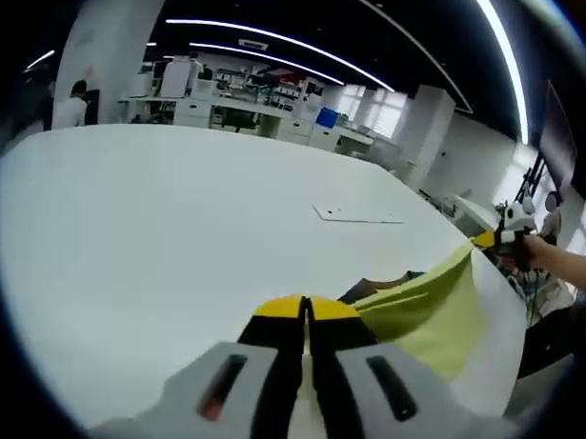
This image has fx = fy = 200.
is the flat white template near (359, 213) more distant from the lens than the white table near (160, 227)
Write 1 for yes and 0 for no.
1
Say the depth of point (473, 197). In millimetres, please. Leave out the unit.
3213
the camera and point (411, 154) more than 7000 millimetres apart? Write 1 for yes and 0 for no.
0
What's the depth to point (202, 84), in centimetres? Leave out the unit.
158
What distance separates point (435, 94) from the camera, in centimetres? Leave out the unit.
283
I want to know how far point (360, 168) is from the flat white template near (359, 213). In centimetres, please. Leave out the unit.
53
